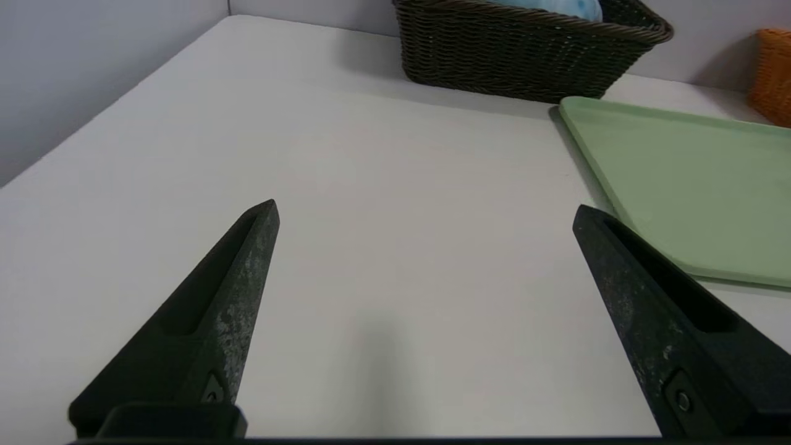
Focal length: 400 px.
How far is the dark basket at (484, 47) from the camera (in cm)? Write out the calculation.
Physical span: about 25.1 cm
Edge pixels: (401, 51), (647, 51)
Apparent span = 647 - 401 = 246 px
Distance = focal length * physical span / apparent span = 400 * 25.1 / 246 = 40.8 cm
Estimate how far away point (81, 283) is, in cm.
20.6
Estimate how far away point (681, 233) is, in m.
0.30
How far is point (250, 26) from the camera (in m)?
0.54
